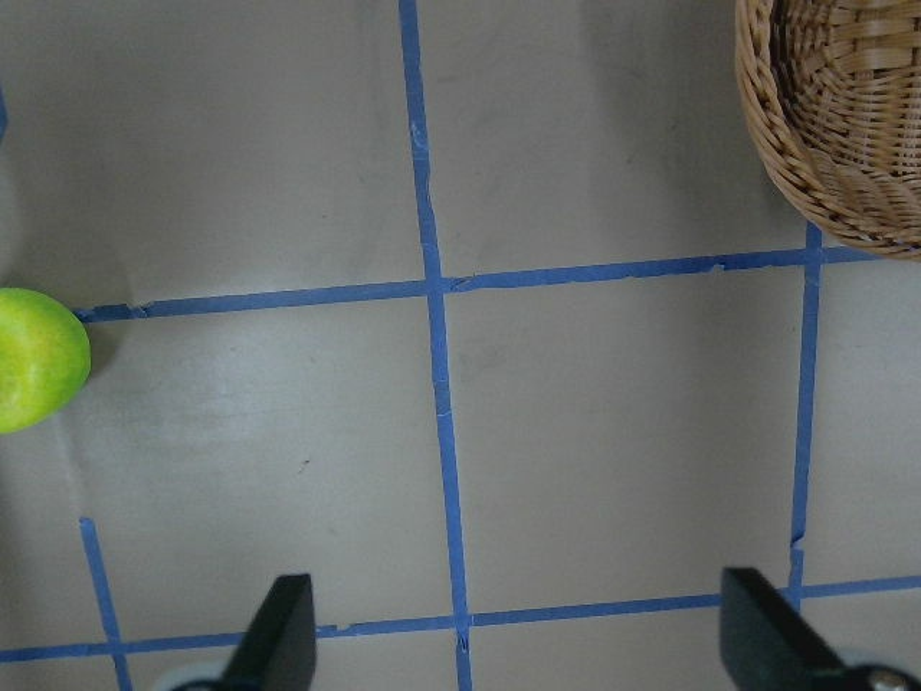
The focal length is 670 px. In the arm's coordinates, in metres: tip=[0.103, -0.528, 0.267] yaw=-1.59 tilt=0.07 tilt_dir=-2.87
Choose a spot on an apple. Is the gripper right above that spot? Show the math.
Apple: pixel (43, 339)
Going straight down, the gripper lands at: (475, 362)
Offset right in the picture: about -0.237 m
Offset up in the picture: about 0.030 m
Picture right, in the arm's axes = (cos(yaw), sin(yaw)) = (cos(-1.59), sin(-1.59)) = (-0.019, -1.000)
Picture up, in the arm's axes = (-sin(yaw), cos(yaw)) = (1.000, -0.019)
Move = offset right * picture right + offset up * picture up = -0.237 * (-0.019, -1.000) + 0.030 * (1.000, -0.019) = (0.035, 0.236) m
Goal = tip + move = (0.103, -0.528) + (0.035, 0.236) = (0.138, -0.292) m
Length of the move = sqrt(0.035^2 + 0.236^2) = 0.239 m
Lined up (within 0.02 m)? 0.239 >= 0.02, so no
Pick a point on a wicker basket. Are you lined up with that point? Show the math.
Wicker basket: pixel (826, 68)
Going straight down, the gripper lands at: (475, 362)
Offset right in the picture: about 0.202 m
Offset up in the picture: about 0.170 m
Picture right, in the arm's axes = (cos(yaw), sin(yaw)) = (cos(-1.59), sin(-1.59)) = (-0.019, -1.000)
Picture up, in the arm's axes = (-sin(yaw), cos(yaw)) = (1.000, -0.019)
Move = offset right * picture right + offset up * picture up = 0.202 * (-0.019, -1.000) + 0.170 * (1.000, -0.019) = (0.166, -0.205) m
Goal = tip + move = (0.103, -0.528) + (0.166, -0.205) = (0.269, -0.733) m
Length of the move = sqrt(0.166^2 + (-0.205)^2) = 0.264 m
Lined up (within 0.02 m)? 0.264 >= 0.02, so no
